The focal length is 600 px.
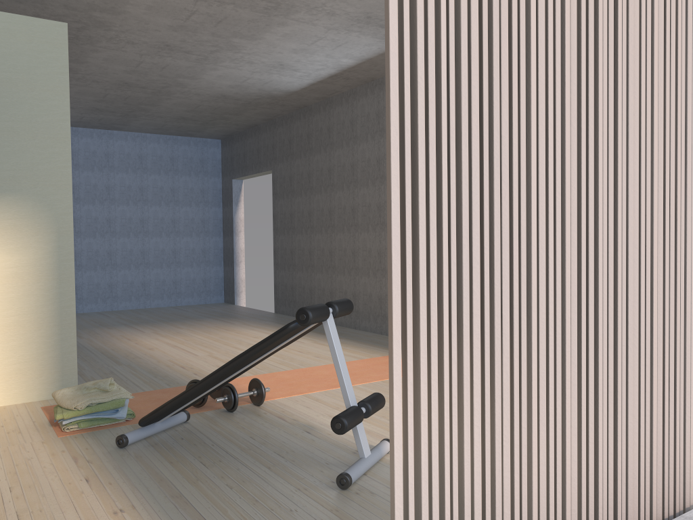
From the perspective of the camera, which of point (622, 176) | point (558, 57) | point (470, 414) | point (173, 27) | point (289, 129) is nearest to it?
point (470, 414)

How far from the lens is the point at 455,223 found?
1.20 m

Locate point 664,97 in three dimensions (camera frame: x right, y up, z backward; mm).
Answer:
(863, 440, -1627)

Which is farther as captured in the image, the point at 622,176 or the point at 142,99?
the point at 142,99

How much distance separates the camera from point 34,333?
3.95 metres

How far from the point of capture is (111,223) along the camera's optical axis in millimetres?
9209

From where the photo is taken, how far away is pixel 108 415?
3370 mm

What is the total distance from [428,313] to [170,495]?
1762mm

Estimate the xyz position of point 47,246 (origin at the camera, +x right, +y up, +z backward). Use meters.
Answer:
(-1.99, 0.09, -3.98)

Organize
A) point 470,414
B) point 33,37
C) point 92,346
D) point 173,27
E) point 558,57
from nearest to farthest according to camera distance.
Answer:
point 470,414 → point 558,57 → point 33,37 → point 173,27 → point 92,346

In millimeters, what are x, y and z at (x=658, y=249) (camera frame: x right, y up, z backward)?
(840, 28, -1619)

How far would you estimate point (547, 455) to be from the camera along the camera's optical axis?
1388mm

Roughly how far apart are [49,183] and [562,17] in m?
3.58

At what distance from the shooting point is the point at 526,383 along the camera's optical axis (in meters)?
1.36

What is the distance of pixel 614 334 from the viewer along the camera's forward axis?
1.53 metres

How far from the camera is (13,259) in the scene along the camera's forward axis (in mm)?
3873

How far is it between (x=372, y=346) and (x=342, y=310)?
3086 millimetres

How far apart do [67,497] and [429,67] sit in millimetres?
2273

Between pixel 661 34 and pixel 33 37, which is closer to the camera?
pixel 661 34

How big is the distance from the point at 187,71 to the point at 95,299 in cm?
451

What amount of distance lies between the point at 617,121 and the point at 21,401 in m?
3.91

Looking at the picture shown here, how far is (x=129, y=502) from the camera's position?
2392mm
